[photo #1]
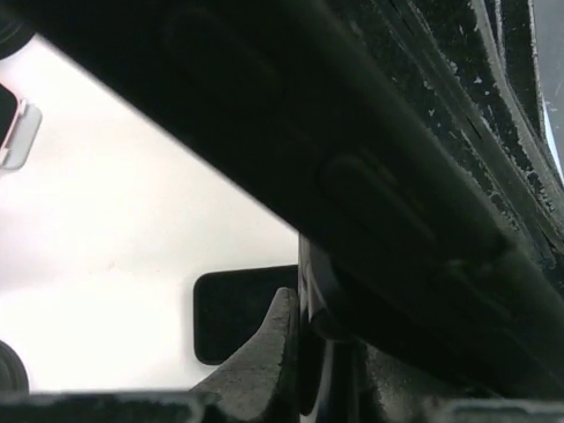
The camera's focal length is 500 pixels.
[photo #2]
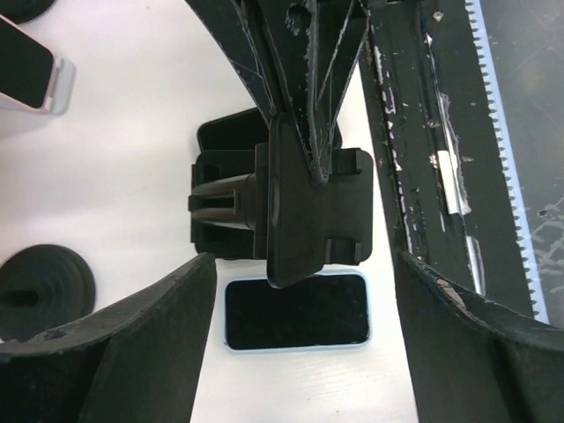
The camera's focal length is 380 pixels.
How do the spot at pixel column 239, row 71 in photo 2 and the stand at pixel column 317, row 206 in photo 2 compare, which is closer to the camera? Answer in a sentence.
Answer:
Of the spot at pixel column 239, row 71 in photo 2 and the stand at pixel column 317, row 206 in photo 2, the camera is closer to the spot at pixel column 239, row 71 in photo 2.
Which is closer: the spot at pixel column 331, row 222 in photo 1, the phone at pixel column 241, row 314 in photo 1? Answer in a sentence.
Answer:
Of the spot at pixel column 331, row 222 in photo 1 and the phone at pixel column 241, row 314 in photo 1, the lower depth value goes to the spot at pixel column 331, row 222 in photo 1.
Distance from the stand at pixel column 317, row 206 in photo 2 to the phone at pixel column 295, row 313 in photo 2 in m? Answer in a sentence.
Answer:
In the real scene, the phone at pixel column 295, row 313 in photo 2 and the stand at pixel column 317, row 206 in photo 2 are separated by 0.224 metres, point to point.
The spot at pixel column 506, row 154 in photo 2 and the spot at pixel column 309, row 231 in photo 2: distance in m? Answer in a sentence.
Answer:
The distance from the spot at pixel column 506, row 154 in photo 2 to the spot at pixel column 309, row 231 in photo 2 is 0.321 metres.
